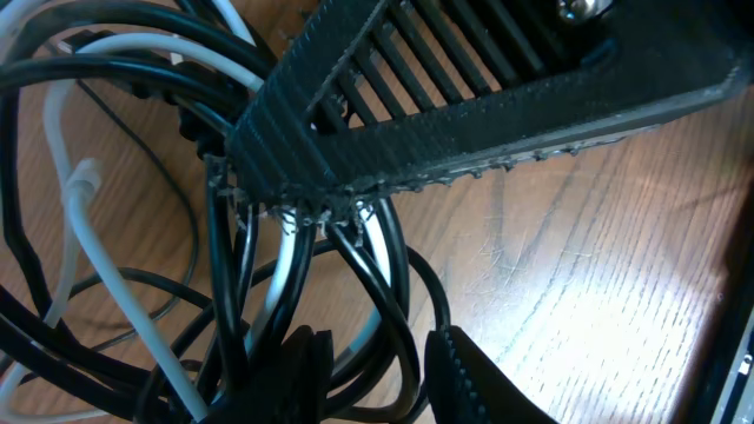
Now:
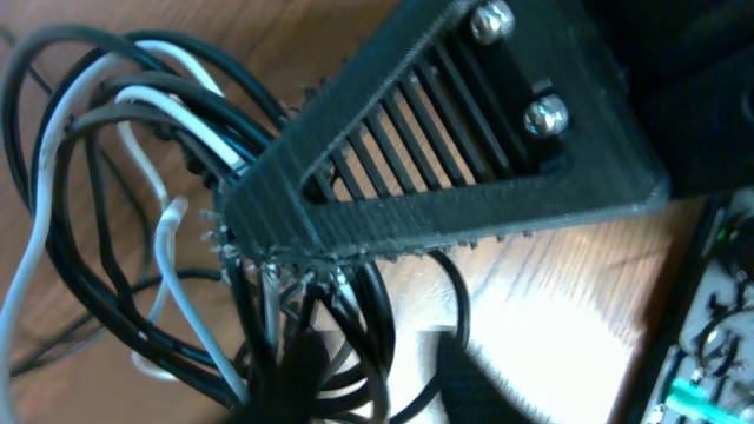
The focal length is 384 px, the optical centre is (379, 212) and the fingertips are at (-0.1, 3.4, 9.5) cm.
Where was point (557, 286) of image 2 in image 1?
[619, 235]
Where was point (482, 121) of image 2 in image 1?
[507, 19]
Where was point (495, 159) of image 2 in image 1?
[525, 62]
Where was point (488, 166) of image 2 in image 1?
[517, 71]
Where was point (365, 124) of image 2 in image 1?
[371, 45]
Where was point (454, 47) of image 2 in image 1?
out of view
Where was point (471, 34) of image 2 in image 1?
out of view
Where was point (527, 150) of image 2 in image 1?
[563, 46]
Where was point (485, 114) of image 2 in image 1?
[510, 9]
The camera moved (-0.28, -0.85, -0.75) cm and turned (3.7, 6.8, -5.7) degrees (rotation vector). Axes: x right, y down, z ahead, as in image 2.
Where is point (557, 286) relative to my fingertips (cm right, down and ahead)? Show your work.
In image 1: (619, 235)
Lens distortion: small
Without the rotation = (619, 235) rotated by (-3.7, -6.8, 5.7) degrees = (557, 278)
Disparity in y = 278 − 286 = -8 px, too small to triangulate
Depth by eye ≈ 31.8 cm
Right of the camera = (x − centre x) × depth / focal length = (557 − 379) × 31.8 / 384 = 14.7 cm
Down from the camera = (y − centre y) × depth / focal length = (286 − 212) × 31.8 / 384 = 6.1 cm
Offset = (right, down, depth) − fingertips = (14.7, 6.1, 31.8) − (-0.1, 3.4, 9.5) = (14.8, 2.7, 22.3) cm
If I closed now, would that point be between the fingertips? no
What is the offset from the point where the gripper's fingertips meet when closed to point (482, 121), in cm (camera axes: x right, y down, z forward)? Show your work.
In image 1: (507, 19)
Lens distortion: small
Without the rotation = (507, 19) rotated by (-3.7, -6.8, 5.7) degrees = (471, 65)
Disparity in y = 65 − 121 = -56 px
Pixels from centre = 65 − 212 = -147 px
Depth = (focal length × move down − pixels from centre × move ahead) / disparity = (384 × (-0.85) − (-147) × (-0.75)) / (-56) = (-326.4 − 110.25) / (-56) = -436.65 / (-56) = 7.8 cm
Right of the camera = (x − centre x) × depth / focal length = (482 − 379) × 7.8 / 384 = 2.1 cm
Down from the camera = (y − centre y) × depth / focal length = (121 − 212) × 7.8 / 384 = -1.8 cm
Offset = (right, down, depth) − fingertips = (2.1, -1.8, 7.8) − (-0.1, 3.4, 9.5) = (2.2, -5.2, -1.7) cm
If I closed now, would that point be between the fingertips? no
